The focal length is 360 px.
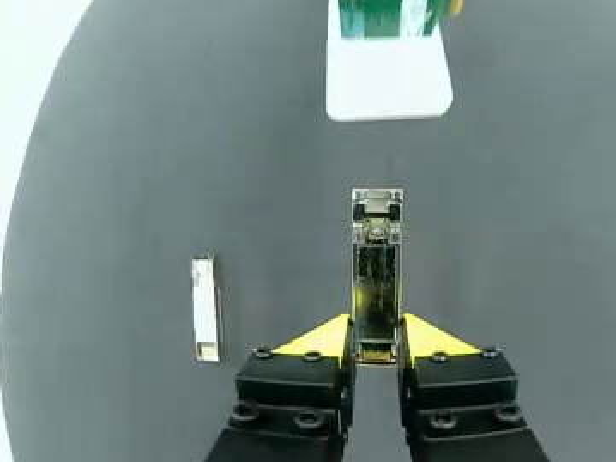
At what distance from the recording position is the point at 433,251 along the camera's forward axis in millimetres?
191

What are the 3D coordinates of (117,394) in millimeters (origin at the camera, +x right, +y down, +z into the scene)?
(-133, 111, 202)

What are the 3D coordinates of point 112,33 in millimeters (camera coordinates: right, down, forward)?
(-219, -191, 299)

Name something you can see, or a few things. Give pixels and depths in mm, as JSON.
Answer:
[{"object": "module", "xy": [374, 261], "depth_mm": 119}]

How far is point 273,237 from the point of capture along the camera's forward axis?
0.688 feet

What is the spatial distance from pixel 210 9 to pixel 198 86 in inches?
3.66

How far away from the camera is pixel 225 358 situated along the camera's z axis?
19.7 cm

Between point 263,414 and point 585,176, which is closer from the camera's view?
point 263,414

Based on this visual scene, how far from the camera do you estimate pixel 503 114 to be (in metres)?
0.201

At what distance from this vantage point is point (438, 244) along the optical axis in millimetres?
191

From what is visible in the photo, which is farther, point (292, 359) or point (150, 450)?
point (150, 450)

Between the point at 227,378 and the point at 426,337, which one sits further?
the point at 227,378

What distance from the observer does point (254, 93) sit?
0.239 meters

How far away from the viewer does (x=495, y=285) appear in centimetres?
17.9

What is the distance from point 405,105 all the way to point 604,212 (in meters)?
0.150

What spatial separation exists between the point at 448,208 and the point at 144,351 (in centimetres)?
20.7

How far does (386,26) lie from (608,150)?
175mm

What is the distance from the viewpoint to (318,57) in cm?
23.8
